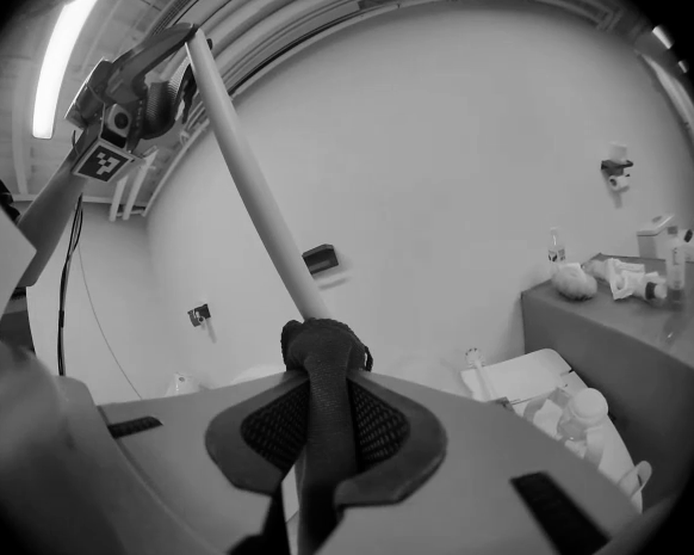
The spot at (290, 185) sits 88.7 cm from the camera.
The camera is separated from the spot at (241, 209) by 99.9 cm.
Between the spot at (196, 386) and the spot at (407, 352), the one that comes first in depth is the spot at (407, 352).
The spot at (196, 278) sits 121.9 cm from the camera.
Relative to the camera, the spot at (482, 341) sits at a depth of 69.3 cm.
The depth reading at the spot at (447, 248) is 70.8 cm.
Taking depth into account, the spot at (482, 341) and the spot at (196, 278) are 197.1 cm apart.
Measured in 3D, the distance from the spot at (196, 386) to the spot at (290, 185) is 195.3 cm.
